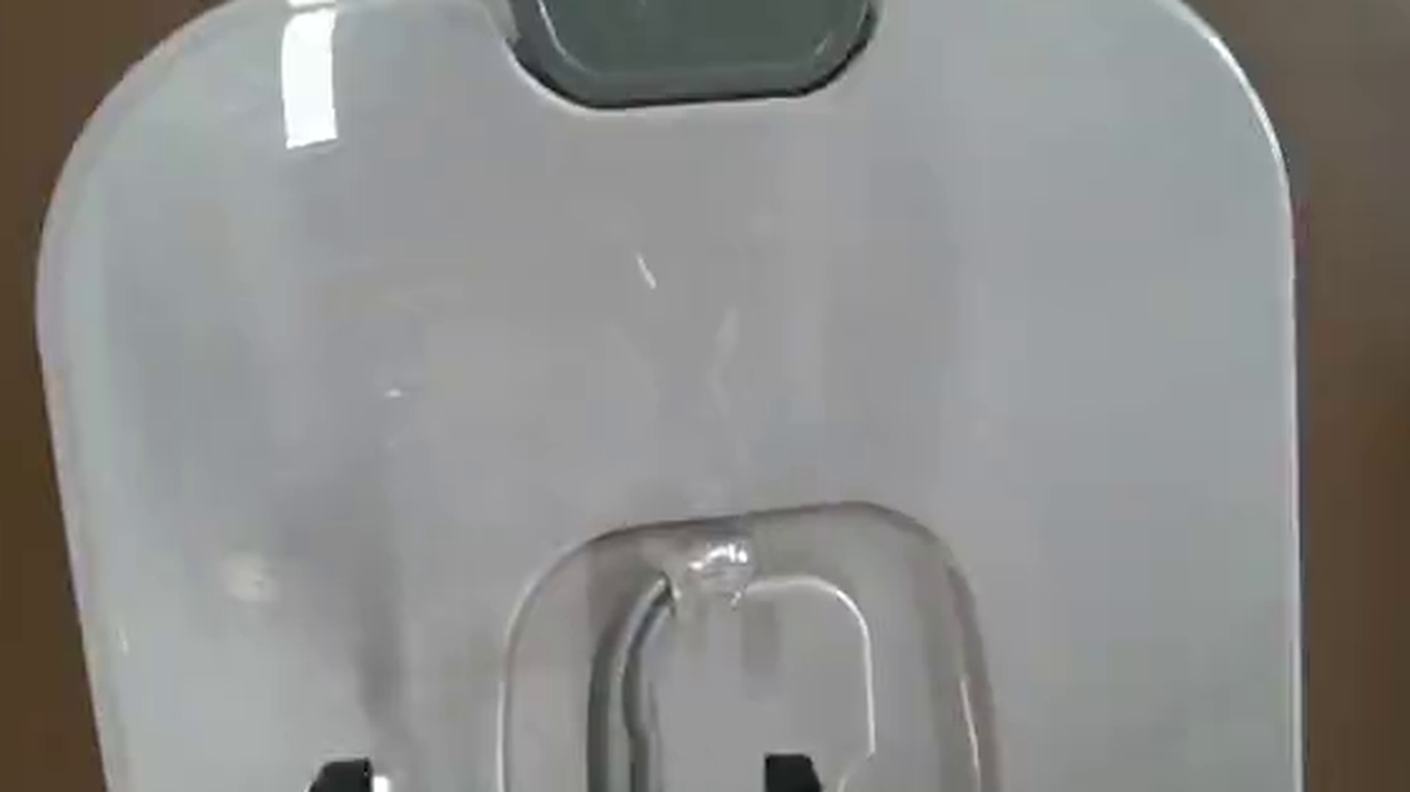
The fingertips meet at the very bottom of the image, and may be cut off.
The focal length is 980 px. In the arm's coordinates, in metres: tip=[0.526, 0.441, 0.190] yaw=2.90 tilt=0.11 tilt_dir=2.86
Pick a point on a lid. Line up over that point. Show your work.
Lid: at (551, 453)
Going straight down, the gripper lands at: (568, 714)
Error right in the image: about -0.002 m
Error up in the image: about 0.050 m
Image right, in the arm's axes = (cos(yaw), sin(yaw)) = (cos(2.90), sin(2.90)) = (-0.971, 0.239)
Image up, in the arm's axes = (-sin(yaw), cos(yaw)) = (-0.239, -0.971)
Move = error right * image right + error up * image up = -0.002 * (-0.971, 0.239) + 0.050 * (-0.239, -0.971) = (-0.010, -0.049) m
Goal = tip + move = (0.526, 0.441) + (-0.010, -0.049) = (0.516, 0.392) m
Distance to move = sqrt((-0.010)^2 + (-0.049)^2) = 0.050 m
Lined up before moving (within 0.02 m)? 0.050 >= 0.02, so no
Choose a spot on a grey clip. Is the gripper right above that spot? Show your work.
Grey clip: at (672, 11)
Going straight down, the gripper lands at: (568, 714)
Error right in the image: about 0.020 m
Error up in the image: about 0.127 m
Image right, in the arm's axes = (cos(yaw), sin(yaw)) = (cos(2.90), sin(2.90)) = (-0.971, 0.239)
Image up, in the arm's axes = (-sin(yaw), cos(yaw)) = (-0.239, -0.971)
Move = error right * image right + error up * image up = 0.020 * (-0.971, 0.239) + 0.127 * (-0.239, -0.971) = (-0.050, -0.119) m
Goal = tip + move = (0.526, 0.441) + (-0.050, -0.119) = (0.476, 0.322) m
Distance to move = sqrt((-0.050)^2 + (-0.119)^2) = 0.129 m
Lined up (within 0.02 m)? 0.129 >= 0.02, so no
